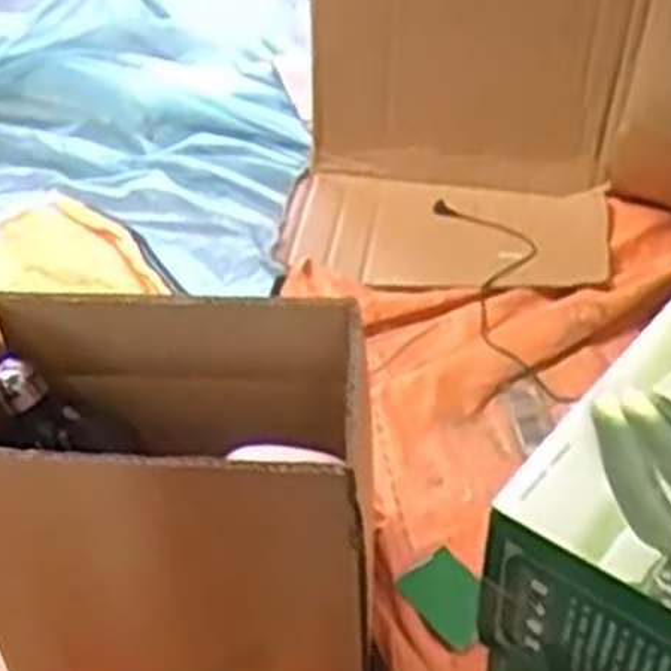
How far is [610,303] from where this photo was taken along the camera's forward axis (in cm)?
114.7

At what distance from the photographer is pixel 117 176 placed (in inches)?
53.42

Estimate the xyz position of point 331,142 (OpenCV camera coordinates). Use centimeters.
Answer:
(-0.4, -21.1, 129.1)

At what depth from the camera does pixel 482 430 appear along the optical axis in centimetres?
106.8

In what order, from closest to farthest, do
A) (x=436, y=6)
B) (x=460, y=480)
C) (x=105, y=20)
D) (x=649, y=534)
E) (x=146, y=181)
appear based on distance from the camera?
1. (x=649, y=534)
2. (x=460, y=480)
3. (x=436, y=6)
4. (x=146, y=181)
5. (x=105, y=20)

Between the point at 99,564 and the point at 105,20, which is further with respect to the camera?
the point at 105,20

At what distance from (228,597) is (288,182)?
62.7 cm

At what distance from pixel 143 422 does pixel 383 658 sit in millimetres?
240

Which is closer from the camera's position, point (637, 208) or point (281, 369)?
point (281, 369)

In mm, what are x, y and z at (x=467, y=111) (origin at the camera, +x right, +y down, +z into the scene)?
(141, -240, 1263)

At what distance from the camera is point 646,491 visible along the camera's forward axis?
0.635m

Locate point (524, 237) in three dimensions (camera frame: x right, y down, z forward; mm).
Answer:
(196, -101, 1223)

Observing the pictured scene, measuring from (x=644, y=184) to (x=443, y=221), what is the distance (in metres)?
0.213

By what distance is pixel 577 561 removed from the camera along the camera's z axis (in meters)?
0.618

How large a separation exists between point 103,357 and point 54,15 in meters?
0.792

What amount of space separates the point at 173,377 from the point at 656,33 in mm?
631

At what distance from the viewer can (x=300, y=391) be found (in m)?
0.838

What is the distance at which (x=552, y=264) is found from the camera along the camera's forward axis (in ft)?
3.889

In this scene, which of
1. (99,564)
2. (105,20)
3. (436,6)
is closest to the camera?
(99,564)

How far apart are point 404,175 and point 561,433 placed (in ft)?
2.195

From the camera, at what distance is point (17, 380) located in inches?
30.98

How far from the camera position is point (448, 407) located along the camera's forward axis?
3.513ft

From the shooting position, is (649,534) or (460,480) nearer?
(649,534)
